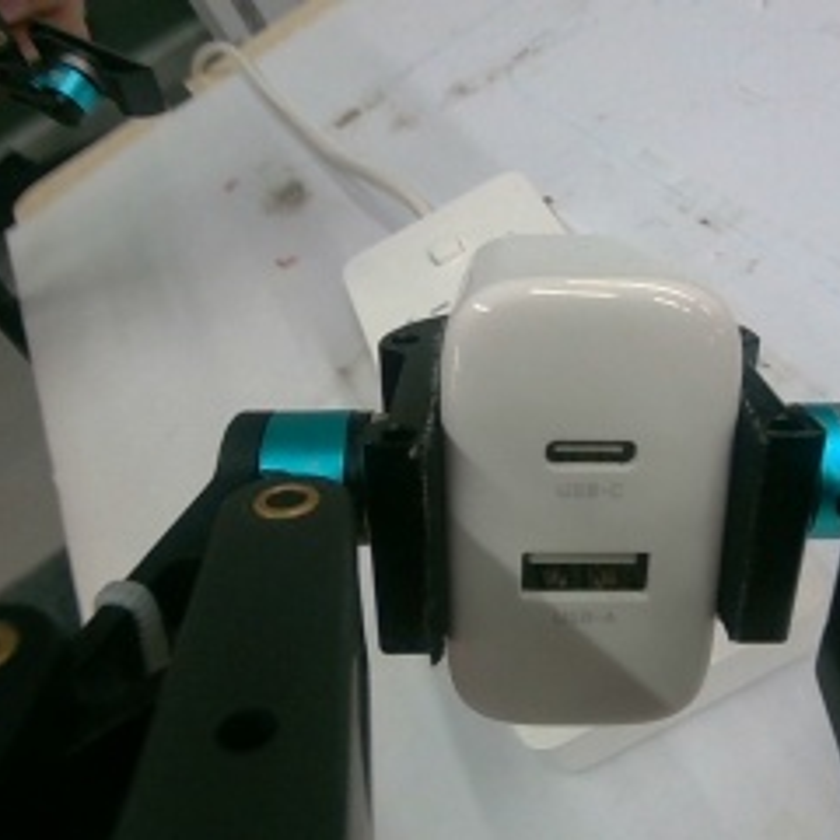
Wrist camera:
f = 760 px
Prompt: Jaw opening for the white charger (cm)?
Response: 3.3

Prompt: From the image, estimate how long the white charger really is. In cm, please.
Response: 6.2

